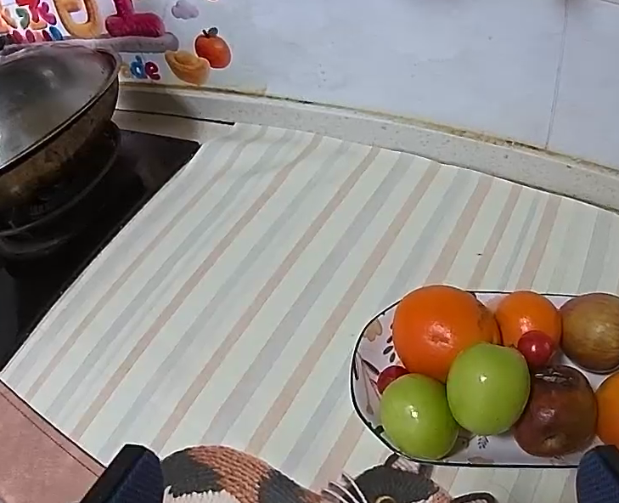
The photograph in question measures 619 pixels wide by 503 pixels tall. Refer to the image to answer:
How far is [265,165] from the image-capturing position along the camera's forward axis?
2.123ft

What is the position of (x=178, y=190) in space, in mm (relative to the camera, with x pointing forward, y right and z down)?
(644, -166, -78)

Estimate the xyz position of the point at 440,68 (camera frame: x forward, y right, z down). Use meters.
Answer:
(0.526, 0.136, -0.200)

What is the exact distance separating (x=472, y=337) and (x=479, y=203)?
0.239 m

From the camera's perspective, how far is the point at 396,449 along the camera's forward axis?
1.133ft

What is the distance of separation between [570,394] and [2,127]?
60.6cm

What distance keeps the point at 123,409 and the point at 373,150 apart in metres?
0.412

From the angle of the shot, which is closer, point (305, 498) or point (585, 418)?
point (585, 418)

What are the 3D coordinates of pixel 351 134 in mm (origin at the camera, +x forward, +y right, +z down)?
(646, 51, -148)

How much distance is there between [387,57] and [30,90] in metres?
0.418

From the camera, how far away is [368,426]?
1.189ft

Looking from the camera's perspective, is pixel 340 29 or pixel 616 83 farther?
pixel 340 29

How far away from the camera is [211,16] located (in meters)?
0.630

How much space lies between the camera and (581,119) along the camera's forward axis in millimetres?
474

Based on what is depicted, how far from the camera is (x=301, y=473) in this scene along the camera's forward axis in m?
0.373

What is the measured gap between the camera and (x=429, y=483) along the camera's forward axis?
351mm

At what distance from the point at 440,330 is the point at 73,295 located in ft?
1.353

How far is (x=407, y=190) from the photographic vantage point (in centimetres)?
57.4

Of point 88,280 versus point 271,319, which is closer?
point 271,319

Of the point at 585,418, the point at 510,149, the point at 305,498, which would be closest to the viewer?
the point at 585,418

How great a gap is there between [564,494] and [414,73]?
1.465ft

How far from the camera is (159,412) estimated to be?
1.417 feet

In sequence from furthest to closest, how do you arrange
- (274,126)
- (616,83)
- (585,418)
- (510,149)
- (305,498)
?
(274,126) > (510,149) > (616,83) > (305,498) > (585,418)
